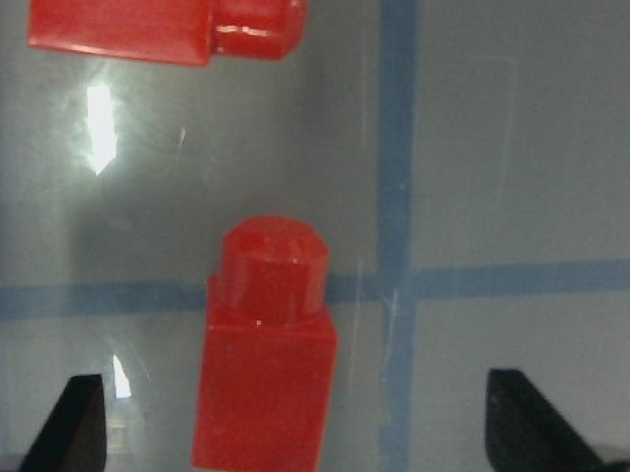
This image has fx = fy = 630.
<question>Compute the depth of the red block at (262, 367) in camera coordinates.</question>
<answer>About 6 in.</answer>
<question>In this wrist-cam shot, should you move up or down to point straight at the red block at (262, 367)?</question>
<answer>Up.</answer>
